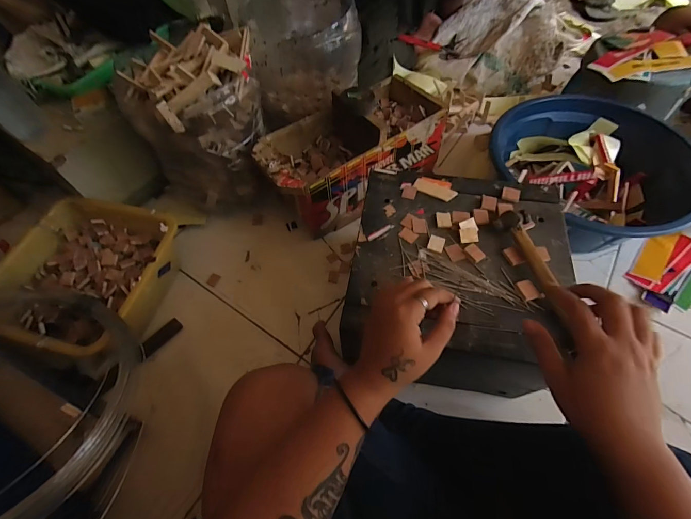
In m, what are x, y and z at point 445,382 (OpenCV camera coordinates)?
(0.163, 0.202, 0.550)

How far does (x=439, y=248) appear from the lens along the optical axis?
0.447 m

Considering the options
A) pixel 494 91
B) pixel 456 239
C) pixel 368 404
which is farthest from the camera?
pixel 494 91

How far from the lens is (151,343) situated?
0.572 metres

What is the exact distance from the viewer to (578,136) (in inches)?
28.44

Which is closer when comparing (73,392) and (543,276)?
(543,276)

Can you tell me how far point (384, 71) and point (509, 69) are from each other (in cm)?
33.9

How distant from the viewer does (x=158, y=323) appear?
615 millimetres

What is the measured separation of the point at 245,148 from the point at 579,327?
60.1cm

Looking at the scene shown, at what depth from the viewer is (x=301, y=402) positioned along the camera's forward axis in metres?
0.348

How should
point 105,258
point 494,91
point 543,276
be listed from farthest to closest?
point 494,91, point 105,258, point 543,276

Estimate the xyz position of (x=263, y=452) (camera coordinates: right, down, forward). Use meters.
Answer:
(-0.079, 0.183, 0.313)

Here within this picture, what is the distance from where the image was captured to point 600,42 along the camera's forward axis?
77.8 cm

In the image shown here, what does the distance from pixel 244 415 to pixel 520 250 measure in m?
0.388

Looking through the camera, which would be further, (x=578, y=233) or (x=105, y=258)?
(x=578, y=233)

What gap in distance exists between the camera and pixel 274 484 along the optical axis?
11.42 inches

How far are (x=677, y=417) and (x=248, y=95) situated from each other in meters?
0.875

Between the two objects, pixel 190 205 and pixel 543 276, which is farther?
pixel 190 205

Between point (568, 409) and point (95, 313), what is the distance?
628 mm

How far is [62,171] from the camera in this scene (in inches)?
23.40

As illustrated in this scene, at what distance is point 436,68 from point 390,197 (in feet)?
2.226

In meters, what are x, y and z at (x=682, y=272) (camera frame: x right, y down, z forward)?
(0.633, 0.024, 0.644)

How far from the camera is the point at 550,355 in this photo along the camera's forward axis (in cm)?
29.6
